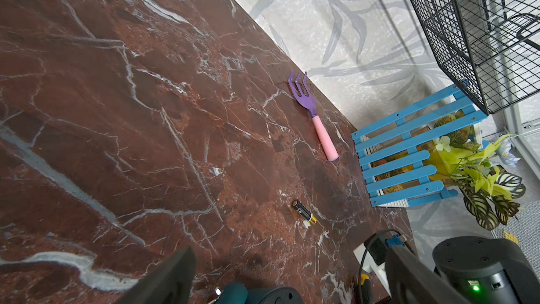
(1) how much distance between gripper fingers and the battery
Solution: 231 mm
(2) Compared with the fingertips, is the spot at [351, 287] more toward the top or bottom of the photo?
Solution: bottom
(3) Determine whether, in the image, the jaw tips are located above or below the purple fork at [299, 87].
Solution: below
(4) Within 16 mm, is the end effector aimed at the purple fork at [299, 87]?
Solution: no
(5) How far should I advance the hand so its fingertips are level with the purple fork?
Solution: 433 mm
